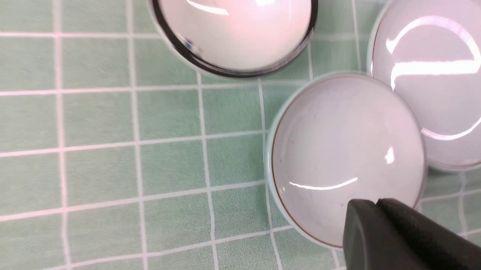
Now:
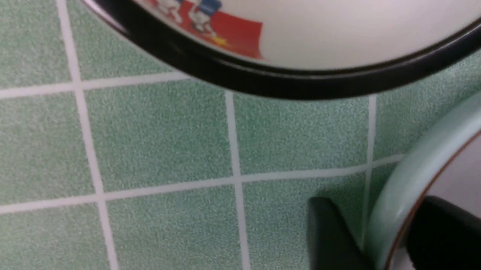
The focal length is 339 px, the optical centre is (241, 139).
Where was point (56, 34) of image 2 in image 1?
[126, 74]
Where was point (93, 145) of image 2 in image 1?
[136, 121]
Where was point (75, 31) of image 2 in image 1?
[135, 73]
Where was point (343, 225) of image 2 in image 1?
on the gripper
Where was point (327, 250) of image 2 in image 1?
on the gripper
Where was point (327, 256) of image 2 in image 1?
on the gripper
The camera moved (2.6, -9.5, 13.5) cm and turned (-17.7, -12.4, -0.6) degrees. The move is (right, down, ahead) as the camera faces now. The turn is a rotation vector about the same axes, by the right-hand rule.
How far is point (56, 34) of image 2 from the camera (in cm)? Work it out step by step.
Match in image 1: (126, 74)
Lens distortion: small
Without the rotation = (126, 74) rotated by (17.7, 12.4, 0.6) degrees = (197, -40)
Shift in x = 197 - 56 = 141 px
Pixels from centre = 197 - 241 = -44 px
Depth = (focal length * move right - pixels from centre * move ahead) / shift = (339 * 2.6 - (-44) * 13.5) / 141 = (881.4 - (-594)) / 141 = 1475.4 / 141 = 10.5 cm
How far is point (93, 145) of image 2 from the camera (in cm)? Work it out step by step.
Match in image 1: (136, 121)
Lens distortion: small
Without the rotation = (136, 121) rotated by (17.7, 12.4, 0.6) degrees = (210, 13)
Shift in y = 13 - 145 = -132 px
Pixels from centre = 13 - 139 = -126 px
Depth = (focal length * move down - pixels from centre * move ahead) / shift = (339 * (-9.5) - (-126) * 13.5) / (-132) = (-3220.5 - (-1701)) / (-132) = -1519.5 / (-132) = 11.5 cm
